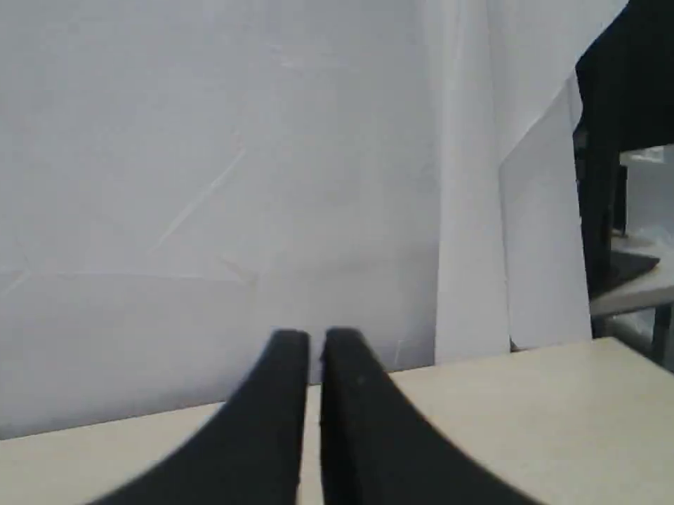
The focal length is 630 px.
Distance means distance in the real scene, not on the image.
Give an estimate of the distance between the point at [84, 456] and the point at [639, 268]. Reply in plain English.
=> Straight-line distance, the point at [84, 456] to the point at [639, 268]: 36.5 in.
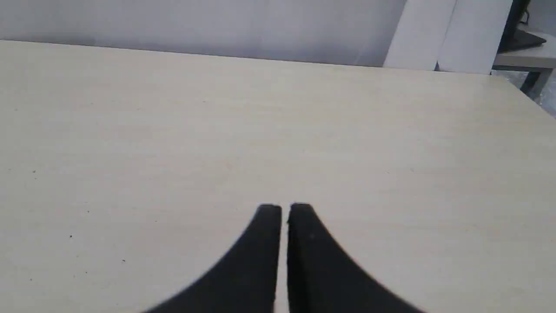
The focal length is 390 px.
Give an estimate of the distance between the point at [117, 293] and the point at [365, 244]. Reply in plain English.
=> Straight-line distance, the point at [117, 293] to the point at [365, 244]: 8.3 in.
